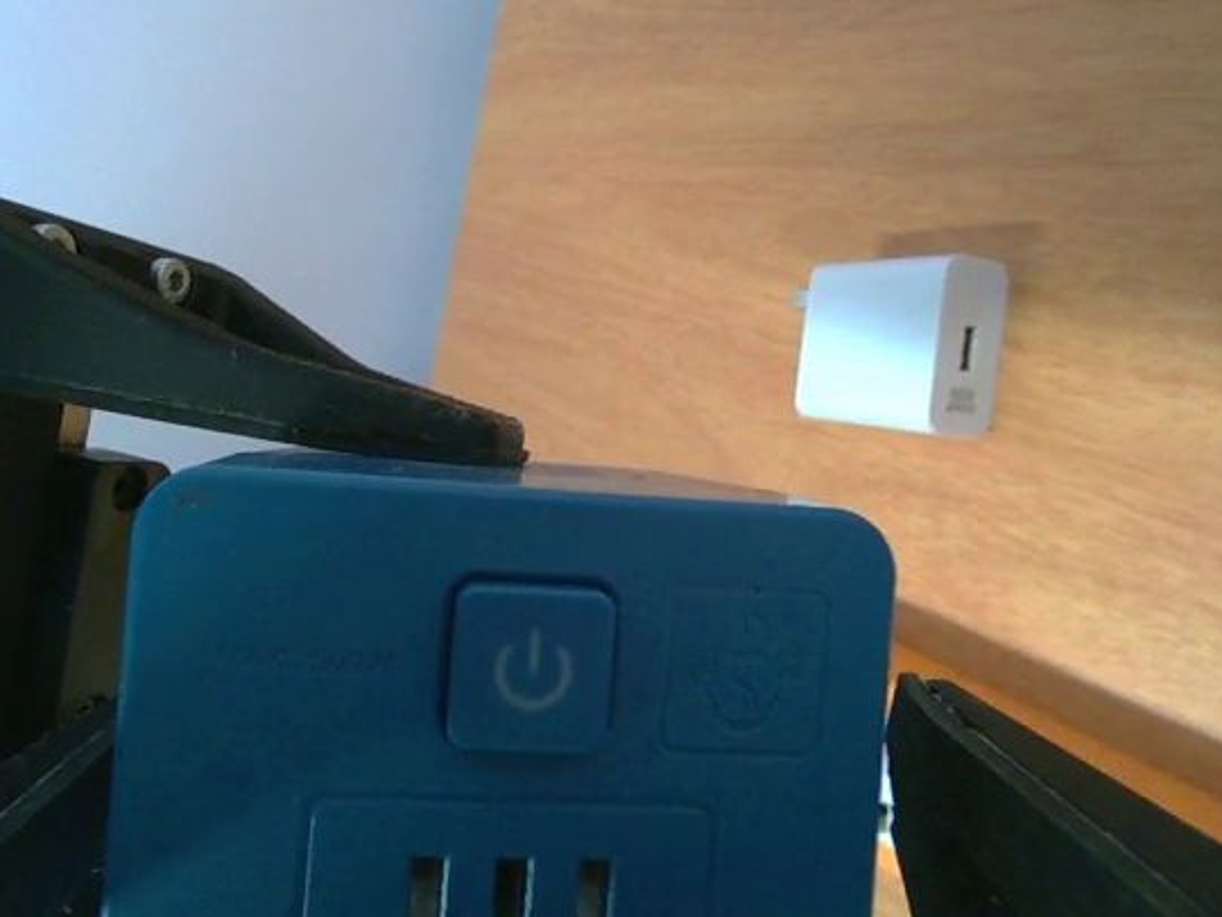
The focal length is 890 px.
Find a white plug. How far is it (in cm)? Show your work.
Location: (901, 331)
Opposite edges: (803, 329), (1001, 349)
Size in pixels = √((1001 - 803)² + (349 - 329)²) = 199 px
Actual size ≈ 5.6 cm
Distance = focal length × actual size / size in pixels = 890 × 5.6 / 199 = 25.0 cm
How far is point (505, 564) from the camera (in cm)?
6.9
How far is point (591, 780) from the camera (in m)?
0.07
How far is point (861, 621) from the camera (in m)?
0.07
